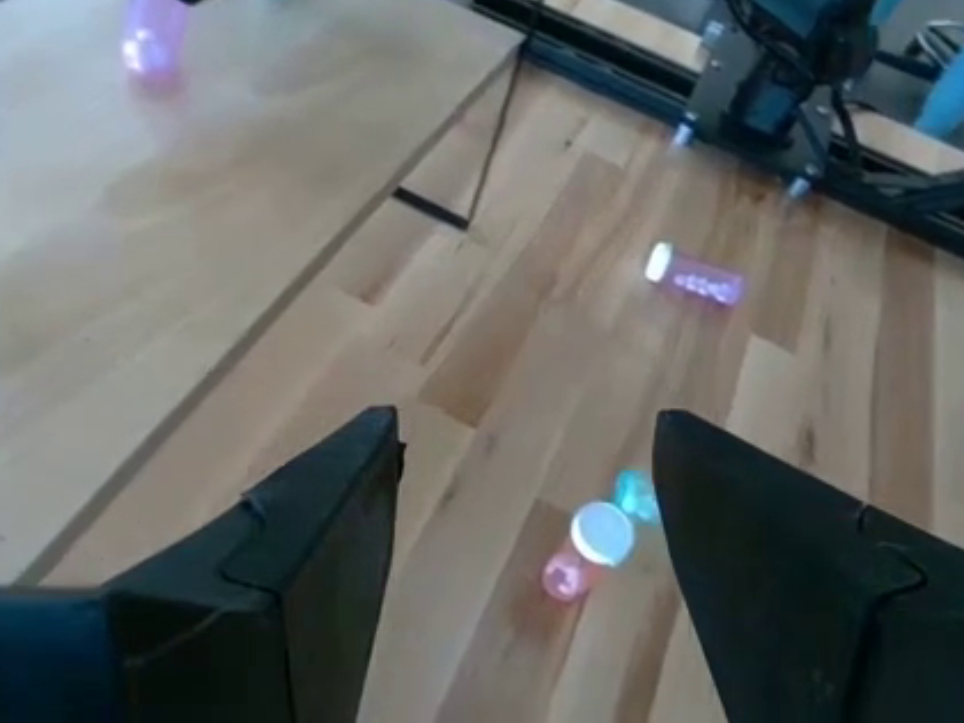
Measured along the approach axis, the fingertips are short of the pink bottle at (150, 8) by 9 inches.
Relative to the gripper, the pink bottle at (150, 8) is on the left.
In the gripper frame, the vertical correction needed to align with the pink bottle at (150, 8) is 3 inches up.
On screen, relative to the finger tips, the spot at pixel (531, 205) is higher.
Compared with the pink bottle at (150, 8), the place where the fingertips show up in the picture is lower.
